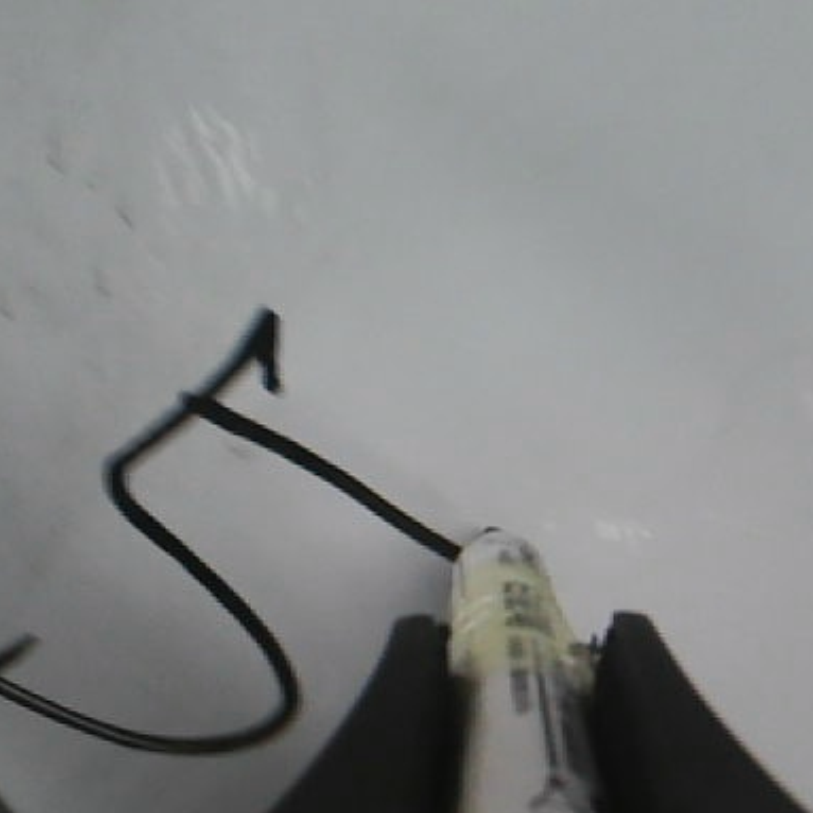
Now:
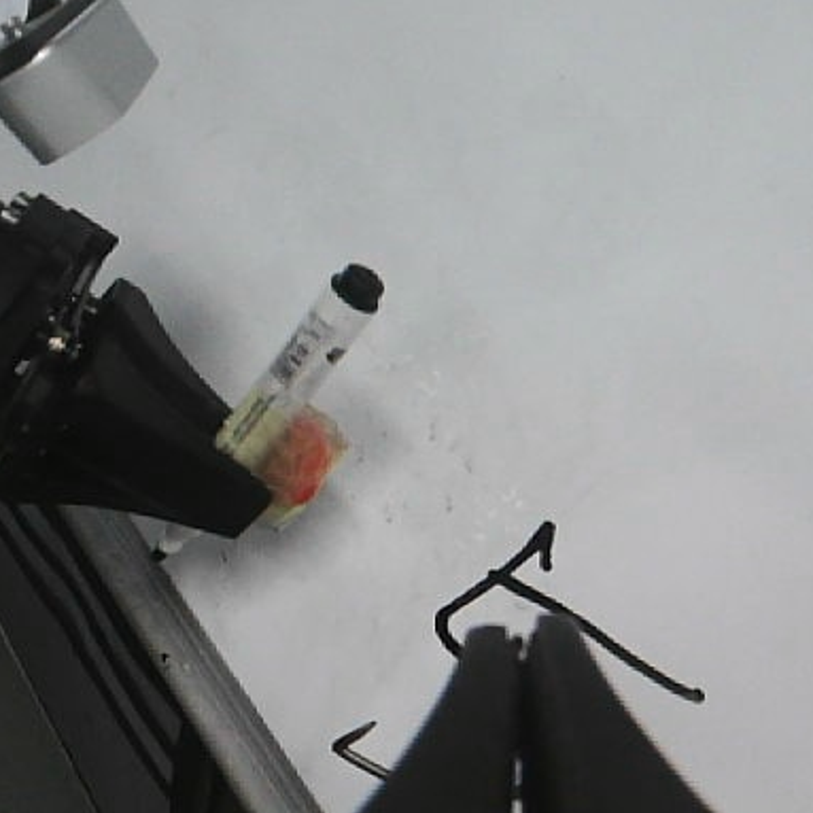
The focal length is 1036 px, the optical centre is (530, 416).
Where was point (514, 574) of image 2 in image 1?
[222, 398]
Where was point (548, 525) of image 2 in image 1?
[267, 316]
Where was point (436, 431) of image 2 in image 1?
[62, 156]
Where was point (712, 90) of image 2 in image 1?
out of view
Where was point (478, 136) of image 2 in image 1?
out of view
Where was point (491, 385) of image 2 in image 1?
[147, 67]
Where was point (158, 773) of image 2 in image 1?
out of view
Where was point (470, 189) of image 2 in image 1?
out of view
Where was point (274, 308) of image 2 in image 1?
out of view
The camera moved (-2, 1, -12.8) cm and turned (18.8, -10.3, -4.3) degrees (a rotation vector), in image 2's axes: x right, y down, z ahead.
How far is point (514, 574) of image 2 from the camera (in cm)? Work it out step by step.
Match in image 1: (222, 398)
Lens distortion: small
Corrected for the turn = (222, 398) rotated by (-18.8, 10.3, 4.3) degrees = (398, 727)
Disparity in y = 727 - 574 = 153 px
Pixels from centre = 727 - 416 = 311 px
Depth = (focal length × move down - pixels from centre × move ahead) / disparity = (1036 × 1 - 311 × (-12.8)) / 153 = (1036 - (-3980.8)) / 153 = 5016.8 / 153 = 32.8 cm
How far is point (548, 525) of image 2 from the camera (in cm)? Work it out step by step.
Match in image 1: (267, 316)
Lens distortion: small
Corrected for the turn = (267, 316) rotated by (-18.8, 10.3, 4.3) degrees = (452, 647)
Disparity in y = 647 - 525 = 122 px
Pixels from centre = 647 - 416 = 231 px
Depth = (focal length × move down - pixels from centre × move ahead) / disparity = (1036 × 1 - 231 × (-12.8)) / 122 = (1036 - (-2956.8)) / 122 = 3992.8 / 122 = 32.7 cm
